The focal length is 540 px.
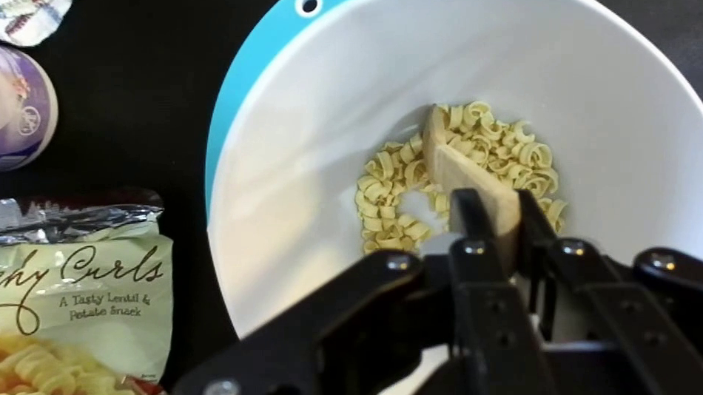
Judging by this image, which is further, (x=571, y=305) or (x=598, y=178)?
(x=598, y=178)

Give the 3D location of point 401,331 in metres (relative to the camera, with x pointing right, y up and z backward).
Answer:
(0.011, -0.030, -0.122)

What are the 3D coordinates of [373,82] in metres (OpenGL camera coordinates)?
(0.014, 0.074, -0.345)

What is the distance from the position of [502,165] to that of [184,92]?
0.274m

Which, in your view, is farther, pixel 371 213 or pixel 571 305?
pixel 371 213

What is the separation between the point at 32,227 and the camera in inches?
18.25

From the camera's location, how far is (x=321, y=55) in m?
0.296

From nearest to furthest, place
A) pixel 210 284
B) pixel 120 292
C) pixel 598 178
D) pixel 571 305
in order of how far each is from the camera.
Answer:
1. pixel 571 305
2. pixel 598 178
3. pixel 120 292
4. pixel 210 284

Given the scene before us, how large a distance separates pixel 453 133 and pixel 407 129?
37 millimetres

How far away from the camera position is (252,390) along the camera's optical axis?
87 millimetres

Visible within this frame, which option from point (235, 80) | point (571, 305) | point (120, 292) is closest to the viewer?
point (571, 305)

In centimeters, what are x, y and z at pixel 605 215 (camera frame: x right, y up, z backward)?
(18.0, -1.3, -37.2)

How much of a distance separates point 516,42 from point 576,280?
25.3 centimetres

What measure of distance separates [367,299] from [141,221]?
1.246 ft

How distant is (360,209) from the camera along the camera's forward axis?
1.341ft

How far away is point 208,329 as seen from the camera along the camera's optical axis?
484 mm

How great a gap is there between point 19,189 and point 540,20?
45.3 centimetres

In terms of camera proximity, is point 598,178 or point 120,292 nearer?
point 598,178

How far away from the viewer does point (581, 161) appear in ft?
1.240

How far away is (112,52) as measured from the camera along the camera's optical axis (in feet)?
1.578

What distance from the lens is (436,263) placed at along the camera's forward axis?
0.130 metres

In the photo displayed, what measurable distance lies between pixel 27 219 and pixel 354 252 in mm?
275

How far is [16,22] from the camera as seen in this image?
0.480 metres
